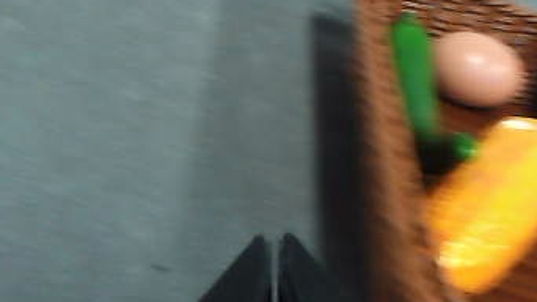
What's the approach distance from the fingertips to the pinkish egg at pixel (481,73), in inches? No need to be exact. The pinkish egg at pixel (481,73): 11in.
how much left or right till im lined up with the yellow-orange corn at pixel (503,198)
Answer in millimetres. I'd say 91mm right.
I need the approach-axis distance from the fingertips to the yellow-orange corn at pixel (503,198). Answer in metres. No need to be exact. Looks like 0.15m.
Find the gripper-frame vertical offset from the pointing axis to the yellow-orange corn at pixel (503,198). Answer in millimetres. Shift 74mm down.
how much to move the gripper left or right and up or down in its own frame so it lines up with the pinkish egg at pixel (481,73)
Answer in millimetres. It's 119mm right and 70mm down.
